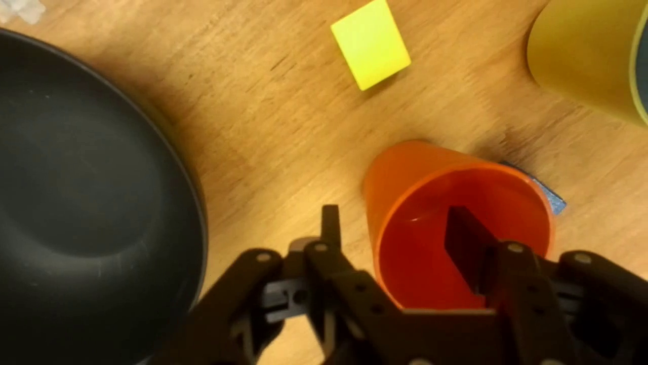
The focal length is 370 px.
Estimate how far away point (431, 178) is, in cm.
14.3
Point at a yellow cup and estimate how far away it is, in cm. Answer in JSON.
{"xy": [581, 56], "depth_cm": 16.2}
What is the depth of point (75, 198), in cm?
21.7
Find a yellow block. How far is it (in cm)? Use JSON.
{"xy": [372, 45], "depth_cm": 17.6}
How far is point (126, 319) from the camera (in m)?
0.209
